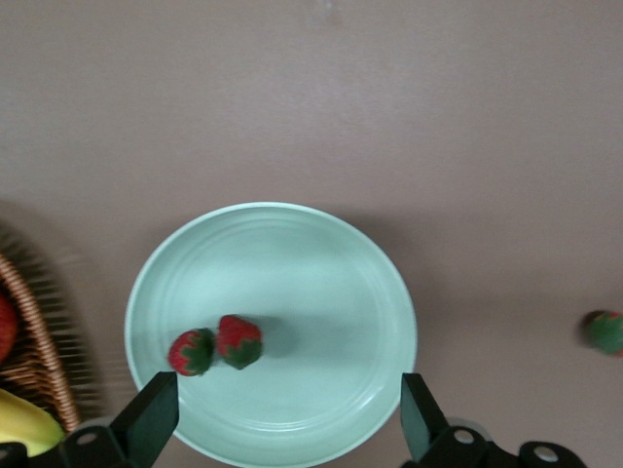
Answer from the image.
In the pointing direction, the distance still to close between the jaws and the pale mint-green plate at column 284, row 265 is 10.4 cm.
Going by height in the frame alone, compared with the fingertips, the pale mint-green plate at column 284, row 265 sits higher.
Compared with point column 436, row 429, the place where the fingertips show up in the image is higher.
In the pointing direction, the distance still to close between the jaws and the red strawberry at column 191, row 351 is 8.4 cm.
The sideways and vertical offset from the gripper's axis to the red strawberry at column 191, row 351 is 7.2 cm to the left and 2.0 cm down.
